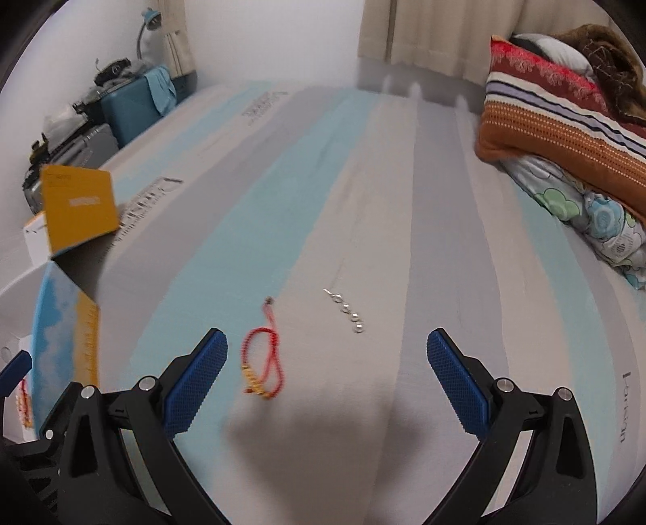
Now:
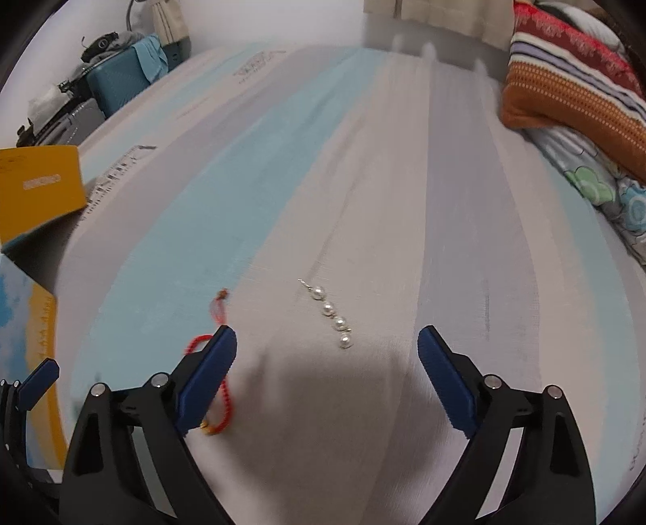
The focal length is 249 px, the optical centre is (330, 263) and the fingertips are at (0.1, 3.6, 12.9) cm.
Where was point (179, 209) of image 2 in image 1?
[219, 237]
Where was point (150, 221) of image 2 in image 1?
[194, 246]
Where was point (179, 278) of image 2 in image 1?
[231, 290]
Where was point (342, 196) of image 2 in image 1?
[349, 229]
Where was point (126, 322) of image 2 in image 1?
[184, 325]
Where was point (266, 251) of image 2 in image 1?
[298, 270]
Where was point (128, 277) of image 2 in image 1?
[181, 290]
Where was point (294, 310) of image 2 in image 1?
[321, 311]
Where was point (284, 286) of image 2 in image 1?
[313, 294]
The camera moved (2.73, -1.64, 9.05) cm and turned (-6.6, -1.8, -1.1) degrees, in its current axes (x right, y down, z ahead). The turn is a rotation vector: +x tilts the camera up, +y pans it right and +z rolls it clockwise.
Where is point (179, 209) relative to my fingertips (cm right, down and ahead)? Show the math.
Match in image 1: (219, 237)
Lens distortion: too large to triangulate
Depth ≈ 25.4 cm
Right of the camera ≈ -18.1 cm
Down from the camera ≈ -6.5 cm
From the fingertips = (right, down, depth) - fingertips = (-18.1, -6.5, 25.4) - (0.1, 3.6, 12.9) = (-18.2, -10.1, 12.5) cm
Between the fingers? no
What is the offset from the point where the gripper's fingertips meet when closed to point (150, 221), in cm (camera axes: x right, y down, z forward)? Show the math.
Match in image 1: (194, 246)
Lens distortion: too large to triangulate
Depth ≈ 24.3 cm
Right of the camera ≈ -21.9 cm
Down from the camera ≈ -5.1 cm
From the fingertips = (right, down, depth) - fingertips = (-21.9, -5.1, 24.3) - (0.1, 3.6, 12.9) = (-22.0, -8.7, 11.4) cm
Between the fingers? no
